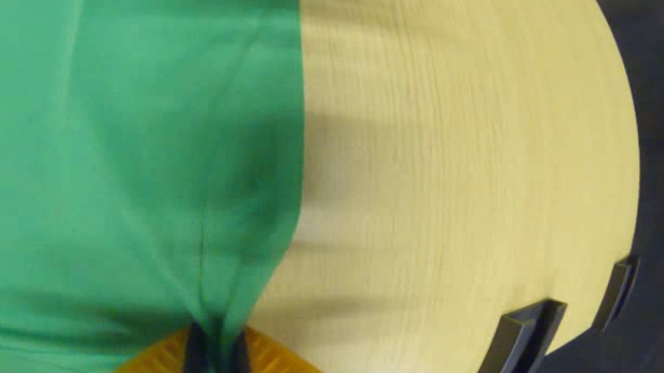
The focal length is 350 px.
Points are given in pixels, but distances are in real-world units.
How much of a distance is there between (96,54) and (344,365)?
0.626ft

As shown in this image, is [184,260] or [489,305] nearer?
[184,260]

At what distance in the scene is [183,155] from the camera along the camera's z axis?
118mm

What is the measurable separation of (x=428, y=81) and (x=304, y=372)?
14.3cm

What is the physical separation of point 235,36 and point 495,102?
13.7 cm

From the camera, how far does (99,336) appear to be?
106 mm

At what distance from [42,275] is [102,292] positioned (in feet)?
0.09

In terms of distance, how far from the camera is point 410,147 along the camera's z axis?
149 mm

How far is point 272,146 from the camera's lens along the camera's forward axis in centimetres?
12.9

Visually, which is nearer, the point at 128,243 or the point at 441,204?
the point at 128,243

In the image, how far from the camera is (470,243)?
164 millimetres

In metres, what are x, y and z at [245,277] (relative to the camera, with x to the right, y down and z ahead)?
(-0.032, 0.040, 0.127)

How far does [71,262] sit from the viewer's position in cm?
10.3

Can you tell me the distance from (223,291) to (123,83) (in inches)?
3.97

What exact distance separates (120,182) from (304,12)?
0.11 meters

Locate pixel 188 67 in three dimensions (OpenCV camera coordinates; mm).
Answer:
(-52, -53, 117)

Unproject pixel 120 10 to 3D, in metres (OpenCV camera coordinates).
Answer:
(-0.080, -0.085, 0.105)

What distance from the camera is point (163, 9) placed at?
11.2 centimetres

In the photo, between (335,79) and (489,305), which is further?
(489,305)

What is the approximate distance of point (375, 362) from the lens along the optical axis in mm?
151

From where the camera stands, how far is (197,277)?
0.395ft
